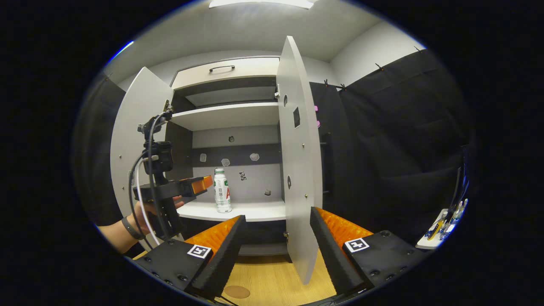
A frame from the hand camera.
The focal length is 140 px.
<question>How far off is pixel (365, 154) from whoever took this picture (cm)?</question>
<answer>About 91.5 centimeters from the camera.</answer>
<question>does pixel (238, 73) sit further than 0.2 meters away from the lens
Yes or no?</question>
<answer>yes</answer>
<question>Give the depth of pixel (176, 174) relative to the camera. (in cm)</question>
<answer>Its depth is about 52.3 centimeters.</answer>
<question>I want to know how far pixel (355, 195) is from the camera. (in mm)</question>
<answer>Its depth is about 957 millimeters.</answer>
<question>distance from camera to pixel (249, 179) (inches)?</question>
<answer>Estimated at 30.6 inches.</answer>
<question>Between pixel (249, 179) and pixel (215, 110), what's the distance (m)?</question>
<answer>Roughly 0.485 meters.</answer>
